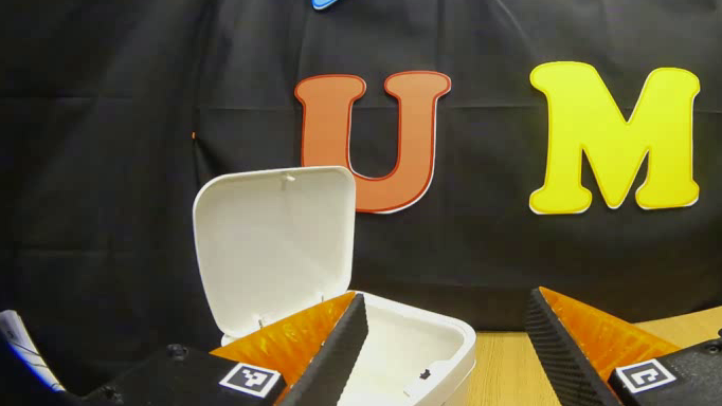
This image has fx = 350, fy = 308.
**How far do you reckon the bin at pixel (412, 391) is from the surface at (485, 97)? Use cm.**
50.1 centimetres

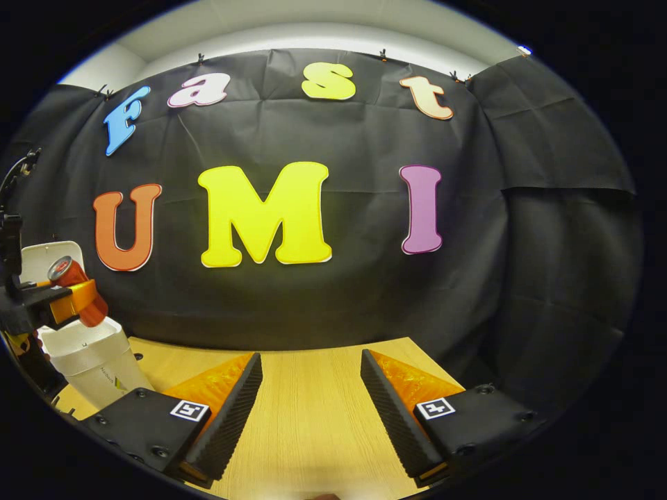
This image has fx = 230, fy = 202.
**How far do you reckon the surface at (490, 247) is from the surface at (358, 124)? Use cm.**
70.6 centimetres

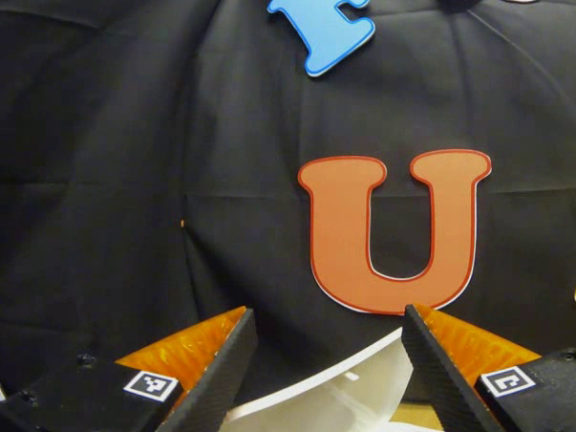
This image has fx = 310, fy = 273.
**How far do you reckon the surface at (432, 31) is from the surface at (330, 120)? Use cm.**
25.7 centimetres

